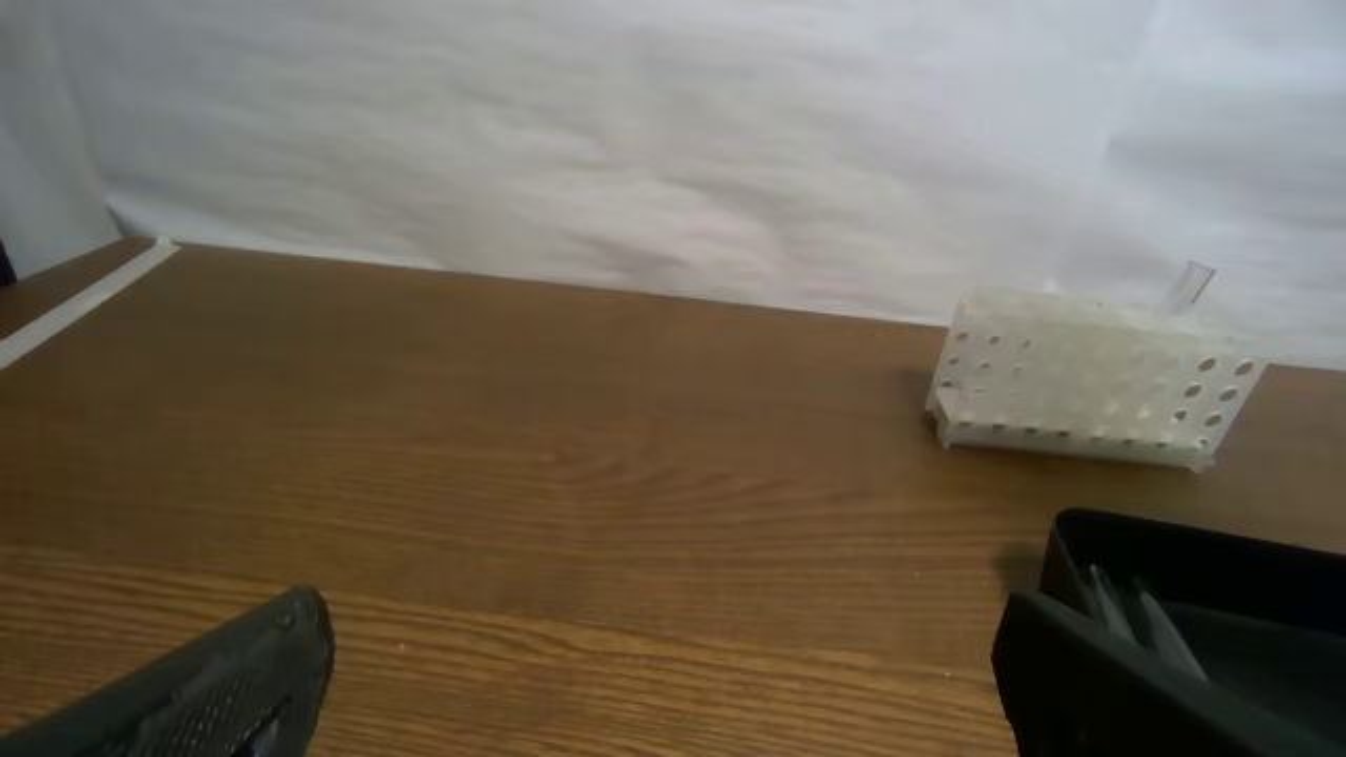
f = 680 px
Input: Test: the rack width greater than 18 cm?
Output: no
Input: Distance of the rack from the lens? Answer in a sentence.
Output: I'd say 43.7 cm.
